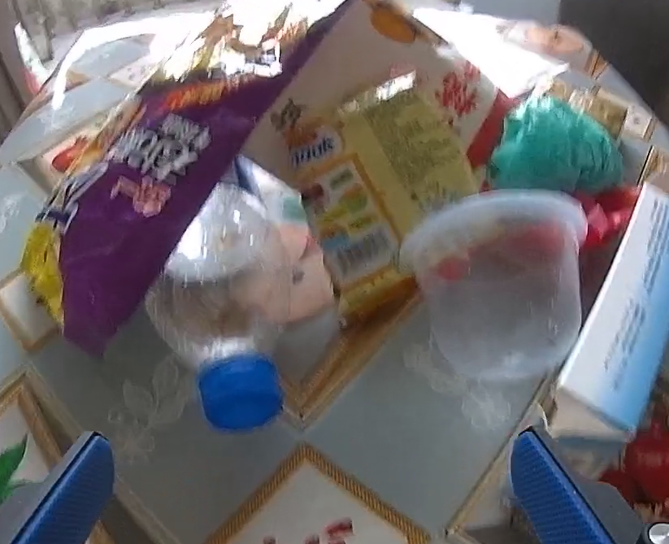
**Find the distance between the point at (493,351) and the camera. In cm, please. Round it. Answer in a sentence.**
From where the picture was taken, the point at (493,351) is about 20 cm away.

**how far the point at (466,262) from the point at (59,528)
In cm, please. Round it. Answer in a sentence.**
The Euclidean distance from the point at (466,262) to the point at (59,528) measures 16 cm.

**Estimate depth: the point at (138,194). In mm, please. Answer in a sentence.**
The estimated depth of the point at (138,194) from the camera is 195 mm.

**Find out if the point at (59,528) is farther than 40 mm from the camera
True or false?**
true

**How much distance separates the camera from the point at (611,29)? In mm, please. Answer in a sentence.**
Measured from the camera, the point at (611,29) is 957 mm away.

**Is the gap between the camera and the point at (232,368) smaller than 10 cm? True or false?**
false

